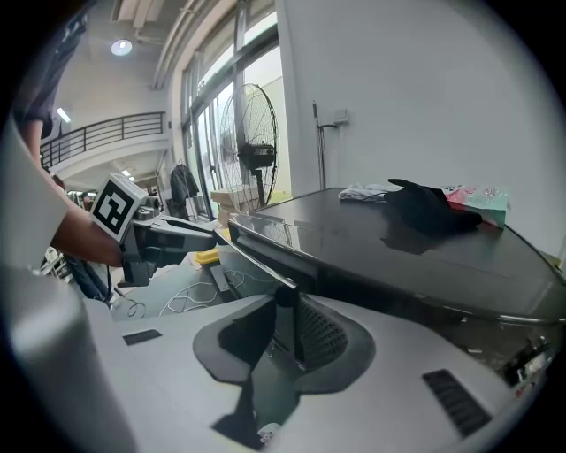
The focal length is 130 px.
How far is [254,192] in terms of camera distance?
119.3cm

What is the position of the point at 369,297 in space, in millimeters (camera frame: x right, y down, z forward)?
(68, 57, 92)

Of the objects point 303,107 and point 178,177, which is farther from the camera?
point 178,177

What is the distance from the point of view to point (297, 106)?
69.6 cm

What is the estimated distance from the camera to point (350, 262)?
0.108 meters

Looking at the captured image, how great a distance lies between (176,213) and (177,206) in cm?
34.5

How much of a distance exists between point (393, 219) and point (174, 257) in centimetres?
34.3

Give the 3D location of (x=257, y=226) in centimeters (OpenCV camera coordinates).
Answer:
(-3.8, -0.2, 17.9)

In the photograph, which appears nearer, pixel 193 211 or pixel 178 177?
pixel 178 177

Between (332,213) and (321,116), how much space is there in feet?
2.662

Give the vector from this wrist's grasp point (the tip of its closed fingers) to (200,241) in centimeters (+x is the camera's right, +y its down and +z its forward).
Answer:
(-12.3, -3.2, 7.6)

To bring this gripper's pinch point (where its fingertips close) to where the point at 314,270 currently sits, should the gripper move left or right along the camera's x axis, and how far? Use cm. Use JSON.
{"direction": "right", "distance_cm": 3.3}

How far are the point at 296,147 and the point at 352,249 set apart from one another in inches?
35.10

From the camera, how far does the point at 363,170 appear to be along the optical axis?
0.655 metres

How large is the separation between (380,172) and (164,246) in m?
0.883

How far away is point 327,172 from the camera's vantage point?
782mm

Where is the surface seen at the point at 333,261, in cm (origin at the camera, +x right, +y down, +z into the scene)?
(4.2, 2.9, 11.2)

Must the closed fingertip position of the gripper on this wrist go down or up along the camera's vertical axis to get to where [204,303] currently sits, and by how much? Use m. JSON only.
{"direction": "down", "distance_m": 0.588}

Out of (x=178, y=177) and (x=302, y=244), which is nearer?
(x=302, y=244)

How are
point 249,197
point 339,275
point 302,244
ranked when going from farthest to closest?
point 249,197
point 302,244
point 339,275

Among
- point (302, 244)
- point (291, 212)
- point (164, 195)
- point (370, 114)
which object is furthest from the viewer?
point (164, 195)

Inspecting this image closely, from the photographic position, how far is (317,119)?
644 mm

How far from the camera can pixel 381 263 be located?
102 mm

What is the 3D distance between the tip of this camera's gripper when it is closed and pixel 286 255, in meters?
0.038

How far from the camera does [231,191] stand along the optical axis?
3.927 feet

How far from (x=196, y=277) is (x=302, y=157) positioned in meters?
1.511

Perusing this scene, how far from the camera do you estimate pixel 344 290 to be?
103mm
